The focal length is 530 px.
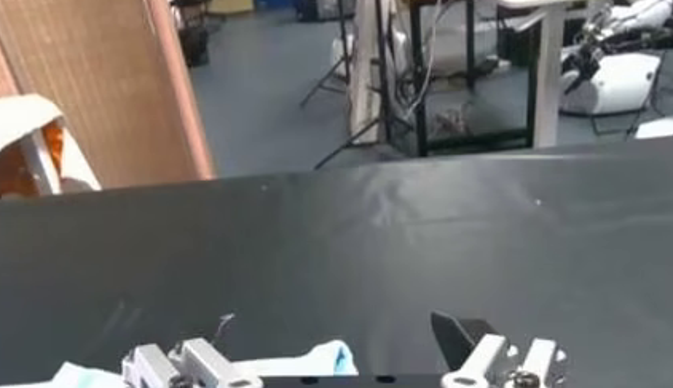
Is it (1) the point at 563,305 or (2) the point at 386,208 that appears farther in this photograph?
(2) the point at 386,208

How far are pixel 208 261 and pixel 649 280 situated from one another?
353 mm

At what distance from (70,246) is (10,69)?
150.4cm

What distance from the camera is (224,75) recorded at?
441.3cm

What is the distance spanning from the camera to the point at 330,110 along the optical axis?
3.315 metres

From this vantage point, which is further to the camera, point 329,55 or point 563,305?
point 329,55

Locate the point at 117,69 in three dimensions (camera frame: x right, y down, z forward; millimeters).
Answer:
(-789, -446, 1852)

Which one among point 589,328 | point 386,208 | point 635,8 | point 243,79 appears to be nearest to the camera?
point 589,328

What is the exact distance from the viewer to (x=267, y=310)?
404 millimetres

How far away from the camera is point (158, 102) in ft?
6.463

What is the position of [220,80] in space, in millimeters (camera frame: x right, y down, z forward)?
(-950, -925, 4272)

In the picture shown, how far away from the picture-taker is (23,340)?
1.330ft

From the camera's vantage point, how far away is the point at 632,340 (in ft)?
1.106

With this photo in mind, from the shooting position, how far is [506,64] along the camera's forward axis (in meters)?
3.643

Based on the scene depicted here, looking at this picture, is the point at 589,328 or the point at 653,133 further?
the point at 653,133

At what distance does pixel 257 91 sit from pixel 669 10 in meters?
2.712

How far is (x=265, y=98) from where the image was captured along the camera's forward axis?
12.240 ft

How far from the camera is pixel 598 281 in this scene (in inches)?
15.32

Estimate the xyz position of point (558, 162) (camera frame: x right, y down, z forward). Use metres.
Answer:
(0.230, -0.033, 0.556)

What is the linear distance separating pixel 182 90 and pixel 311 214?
121.2cm

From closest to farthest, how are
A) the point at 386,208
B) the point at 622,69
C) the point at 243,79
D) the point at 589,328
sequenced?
the point at 589,328, the point at 386,208, the point at 622,69, the point at 243,79

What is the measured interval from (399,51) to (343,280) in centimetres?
199.9

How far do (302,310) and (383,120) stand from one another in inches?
87.07
